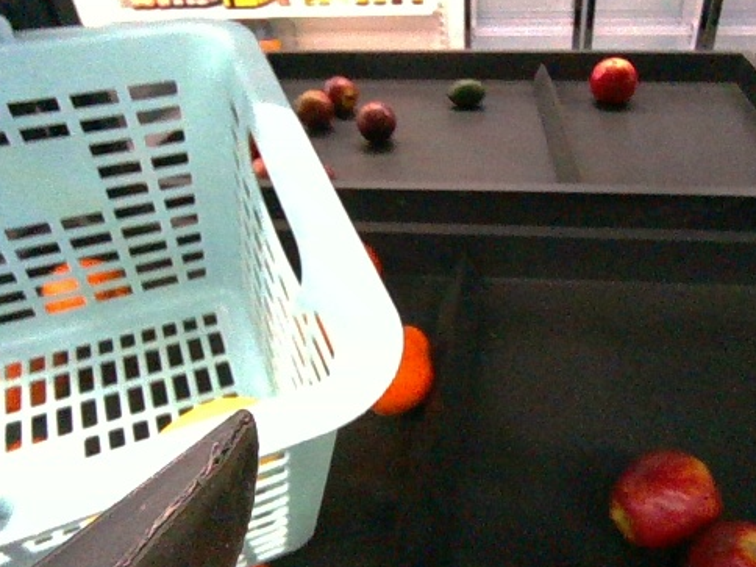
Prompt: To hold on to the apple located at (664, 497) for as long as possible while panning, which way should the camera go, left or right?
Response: right

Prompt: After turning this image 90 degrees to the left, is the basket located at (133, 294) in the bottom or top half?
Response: bottom

